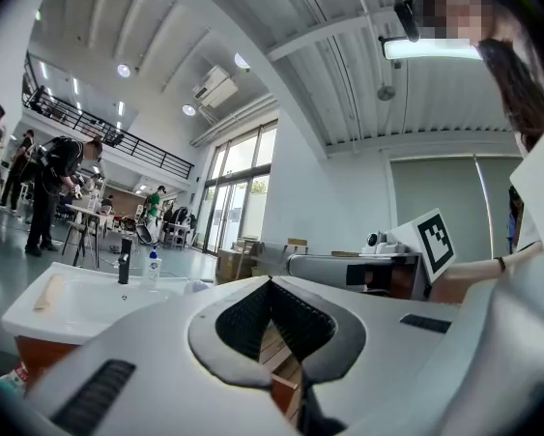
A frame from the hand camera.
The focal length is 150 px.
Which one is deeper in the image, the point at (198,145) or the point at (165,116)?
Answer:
Comparing the point at (198,145) and the point at (165,116), the more distant object is the point at (198,145).
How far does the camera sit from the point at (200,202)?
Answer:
The depth of the point at (200,202) is 5.21 m.
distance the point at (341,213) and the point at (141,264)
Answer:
distance from the point at (341,213) to the point at (141,264) is roughly 3.30 m
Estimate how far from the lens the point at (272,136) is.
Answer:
From where the picture was taken, the point at (272,136) is about 3.92 m away.
